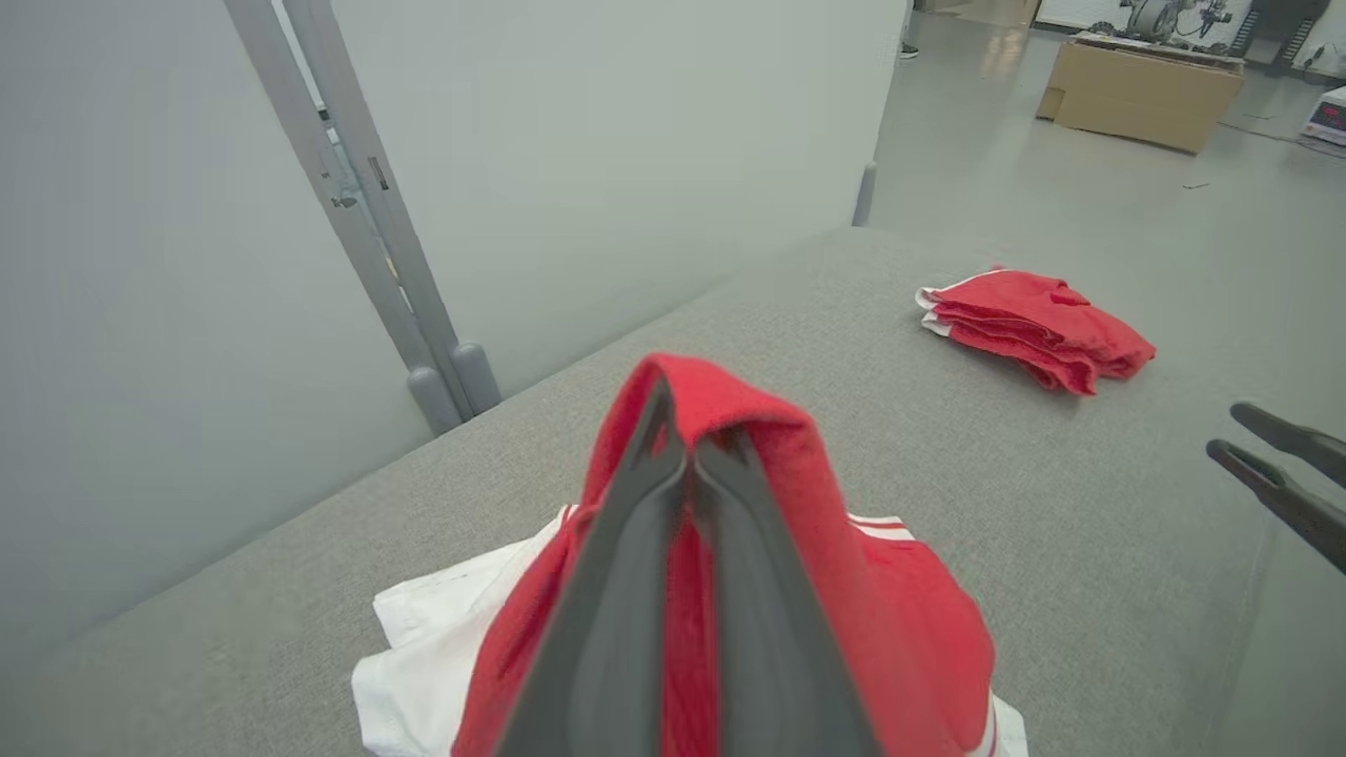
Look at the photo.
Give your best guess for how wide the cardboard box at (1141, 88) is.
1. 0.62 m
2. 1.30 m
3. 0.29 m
3
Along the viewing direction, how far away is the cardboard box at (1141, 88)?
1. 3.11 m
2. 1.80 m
2
